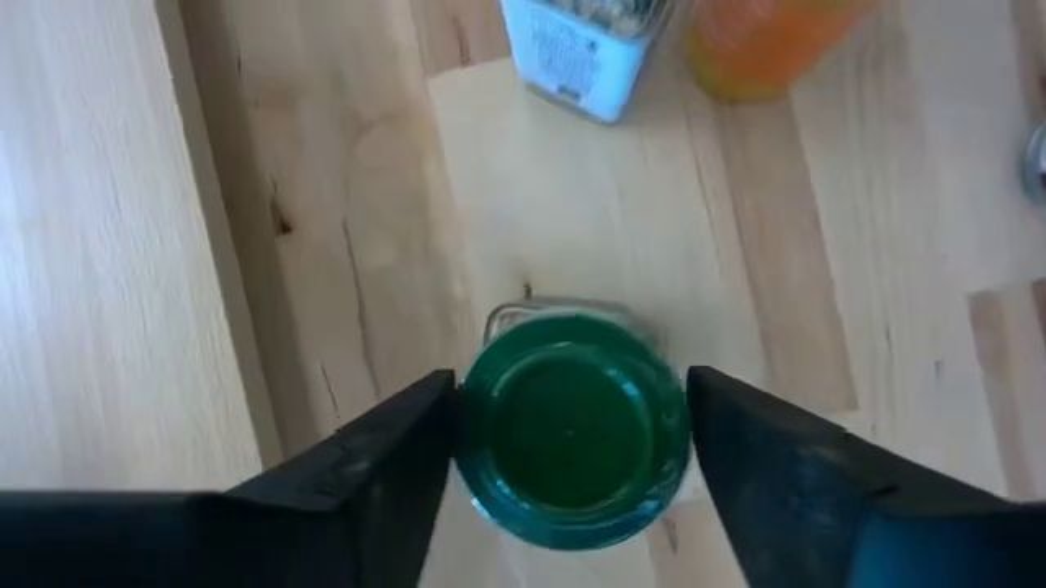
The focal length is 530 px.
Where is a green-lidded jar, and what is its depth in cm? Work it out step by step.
Position in the image: (576, 423)
Opposite edges: (464, 417), (689, 433)
Size in pixels = sqrt((689 - 464)^2 + (433 - 417)^2) = 226 px
True size ≈ 3.9 cm
Distance = focal length * true size / size in pixels = 530 * 3.9 / 226 = 9.1 cm
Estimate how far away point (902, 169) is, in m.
0.190
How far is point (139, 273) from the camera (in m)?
0.169
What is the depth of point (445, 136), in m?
0.203
